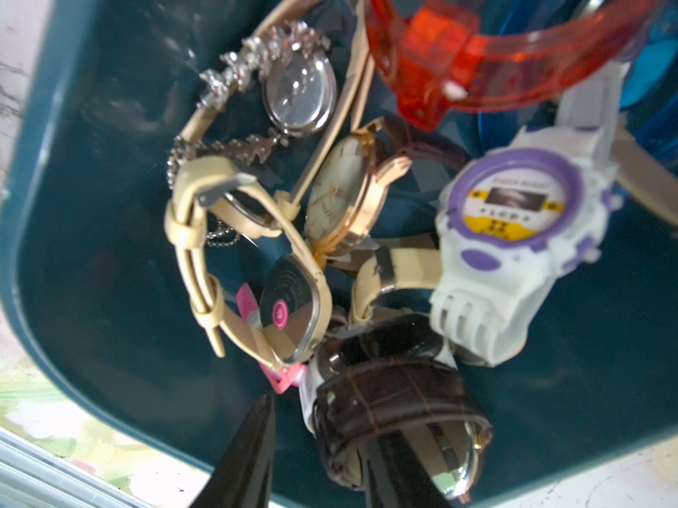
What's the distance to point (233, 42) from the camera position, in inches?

about 2.9 in

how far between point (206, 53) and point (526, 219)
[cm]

about 8.5 cm

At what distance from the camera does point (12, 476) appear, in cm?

about 21.9 cm

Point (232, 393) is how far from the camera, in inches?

about 4.5 in

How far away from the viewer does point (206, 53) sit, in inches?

about 2.7 in

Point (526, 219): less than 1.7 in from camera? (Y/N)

N

